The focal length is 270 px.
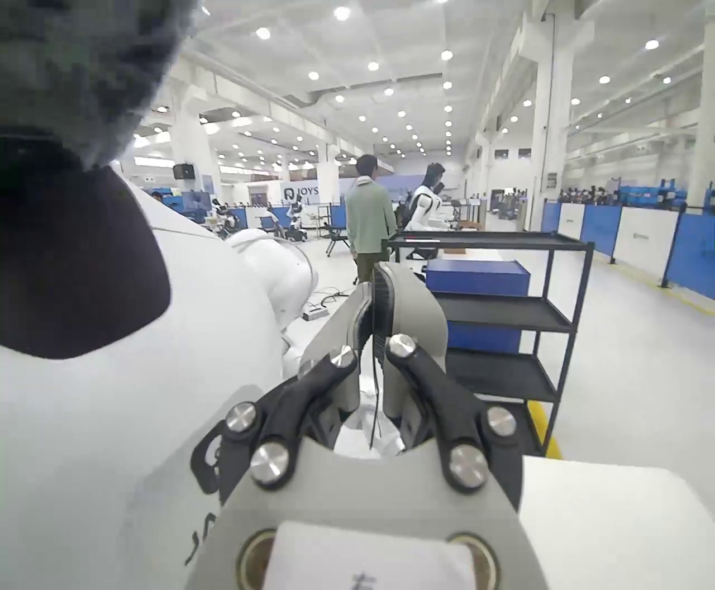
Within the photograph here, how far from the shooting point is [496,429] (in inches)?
2.62

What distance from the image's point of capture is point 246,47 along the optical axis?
3.666 meters

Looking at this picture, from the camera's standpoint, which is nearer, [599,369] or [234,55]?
[599,369]

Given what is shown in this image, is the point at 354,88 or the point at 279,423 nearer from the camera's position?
the point at 279,423

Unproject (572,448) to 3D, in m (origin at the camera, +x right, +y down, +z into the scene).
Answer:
(1.126, 0.896, 1.401)

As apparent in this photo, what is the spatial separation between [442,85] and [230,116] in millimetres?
4176

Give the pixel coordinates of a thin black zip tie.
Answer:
(377, 397)

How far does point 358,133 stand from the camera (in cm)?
583.2

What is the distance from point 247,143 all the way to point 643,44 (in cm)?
688.8

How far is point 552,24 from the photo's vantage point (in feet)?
10.964

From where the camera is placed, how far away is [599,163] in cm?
492.5

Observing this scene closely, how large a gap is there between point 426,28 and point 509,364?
459.2 cm

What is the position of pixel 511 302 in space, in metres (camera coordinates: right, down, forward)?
(0.769, 0.098, 1.397)

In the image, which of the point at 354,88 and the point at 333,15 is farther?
the point at 354,88

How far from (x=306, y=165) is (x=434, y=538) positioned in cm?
657.7

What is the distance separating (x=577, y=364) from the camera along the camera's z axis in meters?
2.110

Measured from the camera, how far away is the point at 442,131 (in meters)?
5.553

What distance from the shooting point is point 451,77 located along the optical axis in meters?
4.881
